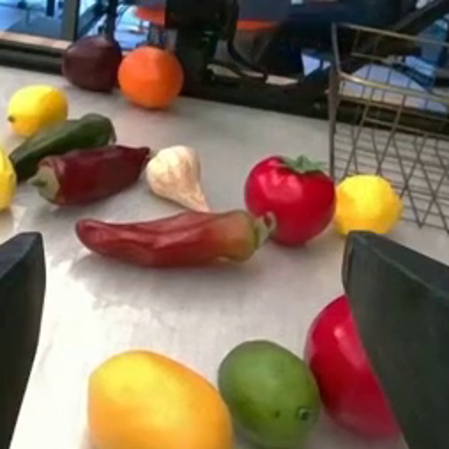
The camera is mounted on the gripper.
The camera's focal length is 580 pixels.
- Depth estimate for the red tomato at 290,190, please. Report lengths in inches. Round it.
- 17 inches
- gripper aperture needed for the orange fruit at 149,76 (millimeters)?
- 74 millimeters
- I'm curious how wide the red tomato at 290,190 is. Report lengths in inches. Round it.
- 3 inches
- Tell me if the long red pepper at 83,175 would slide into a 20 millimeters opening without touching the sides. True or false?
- false
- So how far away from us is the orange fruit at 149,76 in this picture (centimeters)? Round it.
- 66 centimeters
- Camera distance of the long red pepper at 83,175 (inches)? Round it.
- 18 inches
